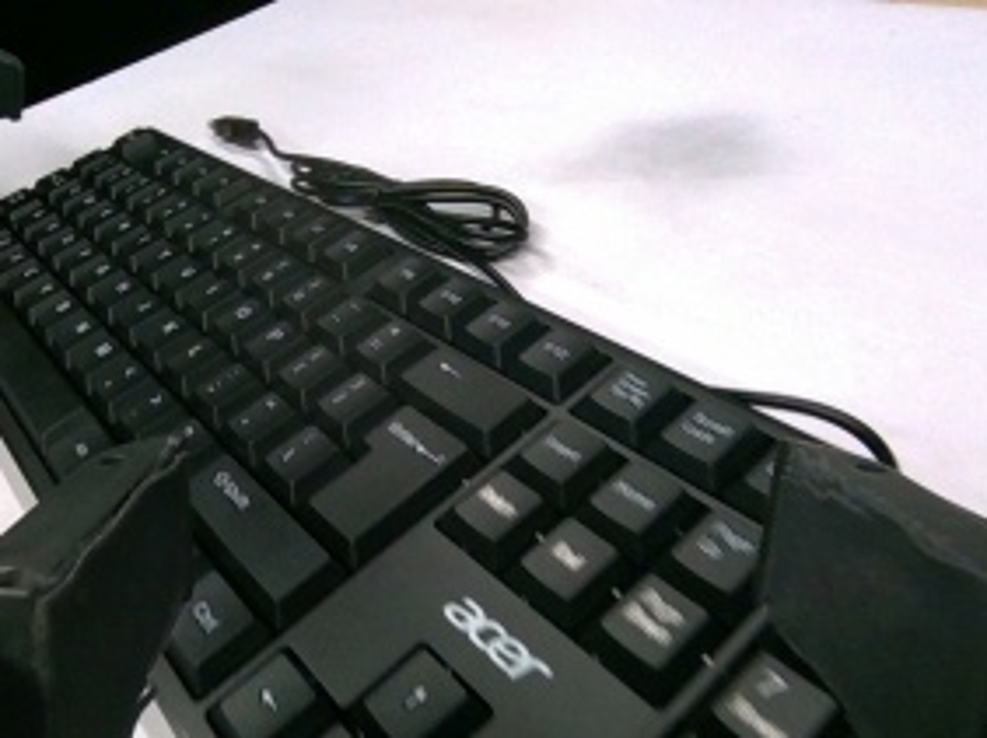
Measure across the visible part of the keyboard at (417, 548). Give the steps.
Physical span ≈ 12.8 cm
Endpoints: (158, 701), (698, 384)
Span in the image = √((698 − 158)² + (701 − 384)²) = 626 px
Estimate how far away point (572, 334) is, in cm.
18.5
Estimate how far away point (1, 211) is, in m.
0.333
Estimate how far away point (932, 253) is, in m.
0.207
